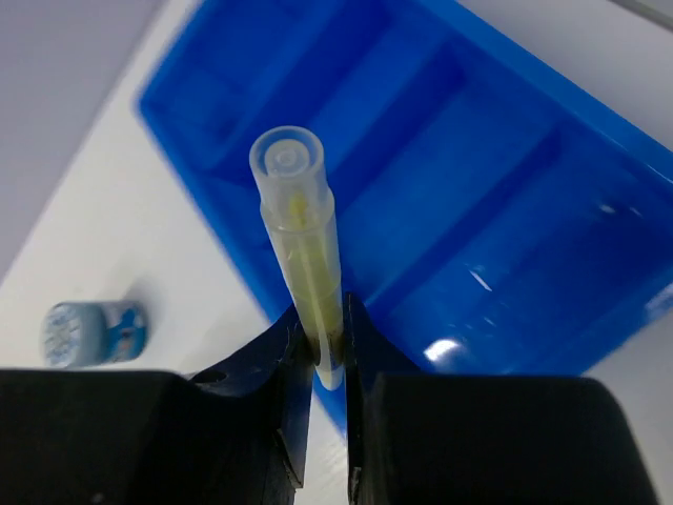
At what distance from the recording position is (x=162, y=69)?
322 millimetres

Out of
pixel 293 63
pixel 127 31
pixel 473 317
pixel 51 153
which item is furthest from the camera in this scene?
pixel 51 153

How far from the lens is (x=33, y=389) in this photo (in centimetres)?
3.3

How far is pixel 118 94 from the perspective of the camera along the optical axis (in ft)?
1.628

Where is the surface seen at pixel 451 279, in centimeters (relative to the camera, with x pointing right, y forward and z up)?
(7.1, 27.6, -2.0)

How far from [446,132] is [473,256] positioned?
0.290 ft

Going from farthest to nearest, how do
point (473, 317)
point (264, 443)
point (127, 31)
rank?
point (127, 31) > point (473, 317) > point (264, 443)

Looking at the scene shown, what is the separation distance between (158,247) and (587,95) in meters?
0.398

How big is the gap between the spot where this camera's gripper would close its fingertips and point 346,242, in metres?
0.171

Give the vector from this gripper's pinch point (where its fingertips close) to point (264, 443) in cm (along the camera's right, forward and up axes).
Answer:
(-0.6, -8.7, -1.0)

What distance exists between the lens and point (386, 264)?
302 millimetres

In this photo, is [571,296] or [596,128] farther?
[571,296]

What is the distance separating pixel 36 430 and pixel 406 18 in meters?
0.318

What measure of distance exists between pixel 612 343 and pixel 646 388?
8.7cm

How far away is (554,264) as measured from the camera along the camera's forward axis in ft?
0.813

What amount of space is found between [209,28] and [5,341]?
0.531 m

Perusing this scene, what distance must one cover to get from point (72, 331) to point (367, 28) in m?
0.363

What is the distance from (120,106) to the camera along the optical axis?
491 millimetres

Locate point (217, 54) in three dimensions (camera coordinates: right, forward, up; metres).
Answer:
(-0.106, 0.336, 0.160)

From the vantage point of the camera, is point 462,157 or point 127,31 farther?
point 127,31

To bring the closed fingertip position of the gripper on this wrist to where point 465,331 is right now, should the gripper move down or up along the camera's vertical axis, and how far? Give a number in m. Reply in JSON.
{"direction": "down", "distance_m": 0.035}

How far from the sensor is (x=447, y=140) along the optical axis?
0.285 meters

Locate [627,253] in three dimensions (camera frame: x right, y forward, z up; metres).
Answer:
(0.159, 0.231, -0.002)

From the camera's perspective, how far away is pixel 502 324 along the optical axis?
25.9 centimetres

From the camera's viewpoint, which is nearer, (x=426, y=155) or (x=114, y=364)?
(x=426, y=155)

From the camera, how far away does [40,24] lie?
413 mm

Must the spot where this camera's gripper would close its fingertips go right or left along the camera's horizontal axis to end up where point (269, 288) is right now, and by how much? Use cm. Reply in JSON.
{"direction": "left", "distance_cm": 4.1}
